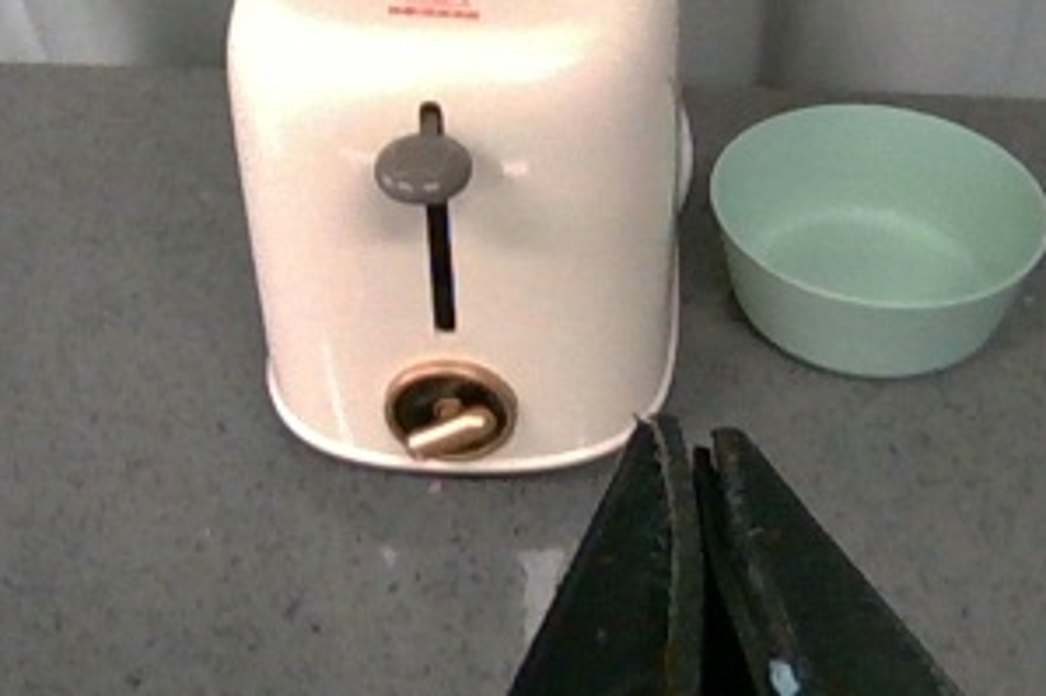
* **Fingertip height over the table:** 0.257 m
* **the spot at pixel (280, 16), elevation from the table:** 0.165 m
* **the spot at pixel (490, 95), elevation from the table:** 0.153 m
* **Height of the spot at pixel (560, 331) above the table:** 0.075 m
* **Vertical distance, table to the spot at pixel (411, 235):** 0.111 m
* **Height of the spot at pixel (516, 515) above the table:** 0.000 m
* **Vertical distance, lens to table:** 0.331 m
